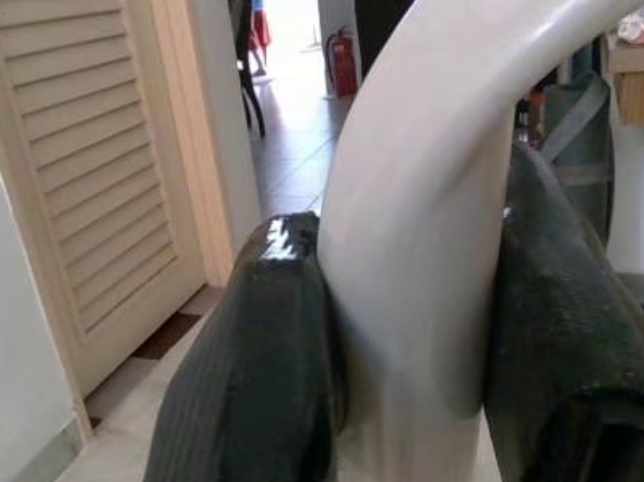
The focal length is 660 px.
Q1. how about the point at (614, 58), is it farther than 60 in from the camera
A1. No.

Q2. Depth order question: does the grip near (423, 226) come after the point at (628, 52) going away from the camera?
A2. No.

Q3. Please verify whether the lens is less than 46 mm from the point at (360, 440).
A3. No.

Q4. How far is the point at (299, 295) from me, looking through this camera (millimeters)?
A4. 69

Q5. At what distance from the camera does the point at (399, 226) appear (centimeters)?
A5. 6.5

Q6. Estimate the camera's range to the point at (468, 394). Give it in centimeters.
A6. 8.1

